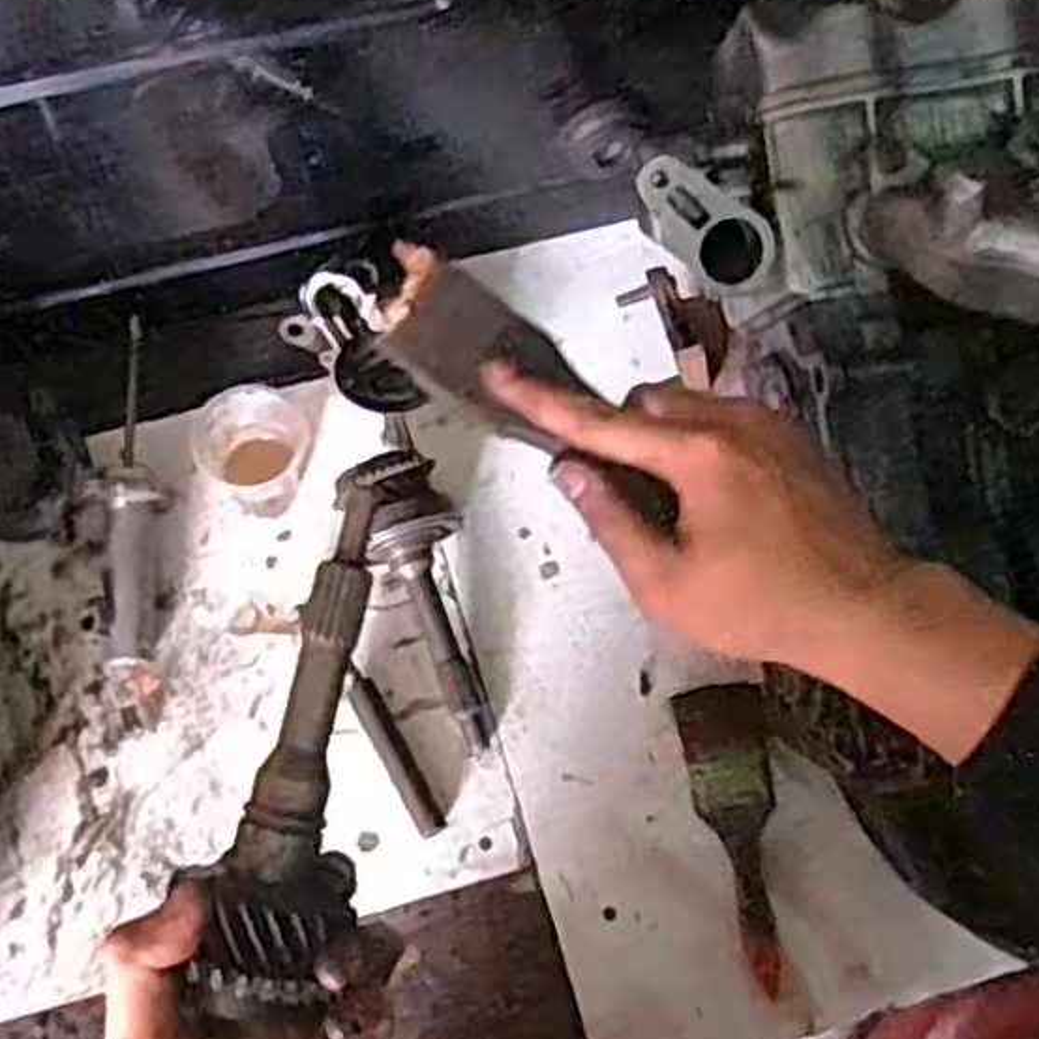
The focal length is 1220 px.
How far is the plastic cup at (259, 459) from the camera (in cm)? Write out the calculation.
Edge pixels: (253, 385), (254, 516)
Actual size parallel to the image plane ≈ 8.7 cm
Size in pixels = √((254 − 253)² + (516 − 385)²) = 131 px
Depth = focal length × actual size / size in pixels = 1220 × 8.7 / 131 = 81.0 cm
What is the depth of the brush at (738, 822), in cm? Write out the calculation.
Edge pixels: (706, 683), (778, 1001)
Actual size parallel to the image plane ≈ 19.6 cm
Size in pixels = √((778 − 706)² + (1001 − 683)²) = 326 px
Depth = focal length × actual size / size in pixels = 1220 × 19.6 / 326 = 73.3 cm
